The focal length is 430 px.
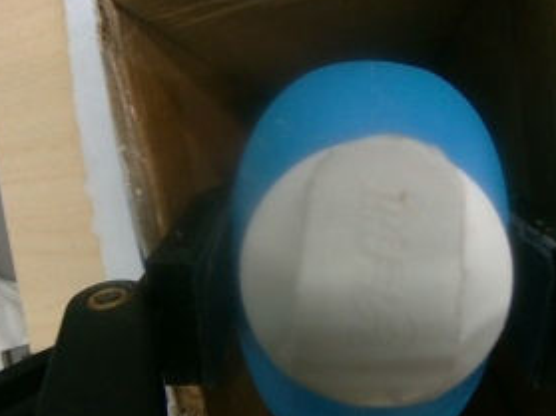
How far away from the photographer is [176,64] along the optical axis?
11.7cm

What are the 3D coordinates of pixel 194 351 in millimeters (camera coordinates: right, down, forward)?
(-15, 25, 78)

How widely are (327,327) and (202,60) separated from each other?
0.089 m

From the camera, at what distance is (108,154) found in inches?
11.52

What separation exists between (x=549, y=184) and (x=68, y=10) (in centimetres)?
31.2

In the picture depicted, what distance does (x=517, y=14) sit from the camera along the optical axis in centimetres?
9.8

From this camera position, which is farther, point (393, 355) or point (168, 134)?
point (168, 134)

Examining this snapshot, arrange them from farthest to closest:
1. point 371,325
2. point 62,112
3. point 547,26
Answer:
point 62,112 → point 547,26 → point 371,325

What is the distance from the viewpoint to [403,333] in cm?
6.5

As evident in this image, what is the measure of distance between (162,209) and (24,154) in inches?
10.86

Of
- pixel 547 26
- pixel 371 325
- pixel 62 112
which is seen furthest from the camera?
pixel 62 112

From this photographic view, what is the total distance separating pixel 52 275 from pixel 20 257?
0.095 ft

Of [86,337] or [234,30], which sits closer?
[86,337]

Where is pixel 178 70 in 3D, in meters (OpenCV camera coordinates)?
(-0.026, -0.036, 0.116)

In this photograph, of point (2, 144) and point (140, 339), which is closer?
point (140, 339)

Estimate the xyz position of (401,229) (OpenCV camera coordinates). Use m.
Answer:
(0.019, 0.003, 0.065)

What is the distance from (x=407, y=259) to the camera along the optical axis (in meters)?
0.065

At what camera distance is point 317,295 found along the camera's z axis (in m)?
0.067

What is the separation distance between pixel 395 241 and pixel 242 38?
6.9 cm

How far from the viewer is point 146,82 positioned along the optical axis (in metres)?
0.109

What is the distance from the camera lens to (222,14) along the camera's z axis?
11.1 centimetres

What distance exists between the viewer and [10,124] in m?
0.318
